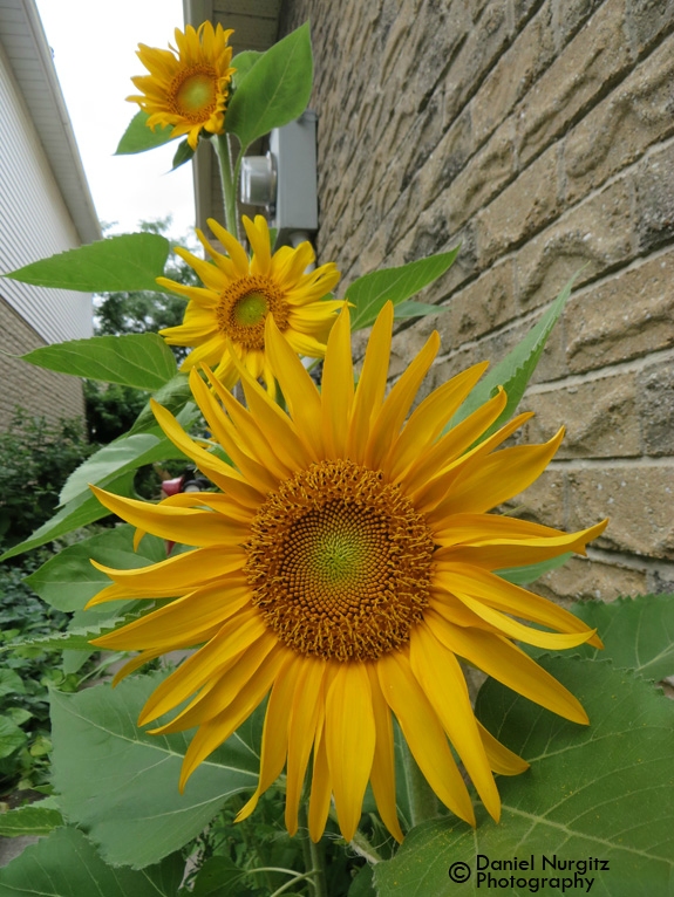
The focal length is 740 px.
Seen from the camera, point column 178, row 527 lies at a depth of 0.344 meters.
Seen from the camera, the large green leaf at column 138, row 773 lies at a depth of 0.406 meters.
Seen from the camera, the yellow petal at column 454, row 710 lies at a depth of 0.300 meters.
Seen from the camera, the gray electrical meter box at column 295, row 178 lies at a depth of 2.105 meters.
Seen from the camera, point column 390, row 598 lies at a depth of 0.343 meters.
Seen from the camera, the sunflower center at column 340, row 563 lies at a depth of 0.367 meters.
